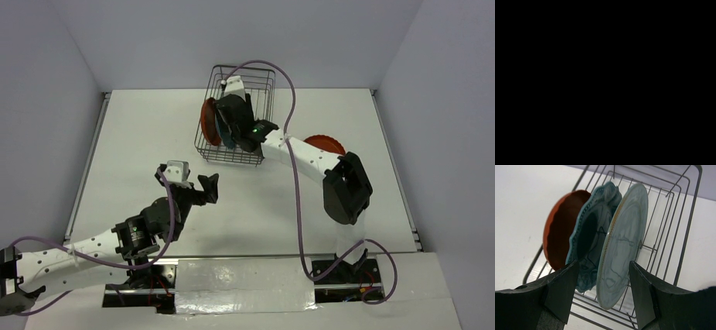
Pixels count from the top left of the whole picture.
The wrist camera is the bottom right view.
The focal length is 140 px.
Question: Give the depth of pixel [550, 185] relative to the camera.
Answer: Its depth is about 41.5 centimeters.

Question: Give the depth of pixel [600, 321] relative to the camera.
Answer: Its depth is about 31.5 centimeters.

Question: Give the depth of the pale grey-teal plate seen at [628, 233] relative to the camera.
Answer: Its depth is about 23.5 centimeters.

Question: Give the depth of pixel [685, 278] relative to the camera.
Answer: Its depth is about 35.3 centimeters.

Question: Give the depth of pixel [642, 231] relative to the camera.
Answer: Its depth is about 30.8 centimeters.

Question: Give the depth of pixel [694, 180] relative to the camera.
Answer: Its depth is about 37.5 centimeters.

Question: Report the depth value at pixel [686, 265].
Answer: Looks like 36.3 centimeters.

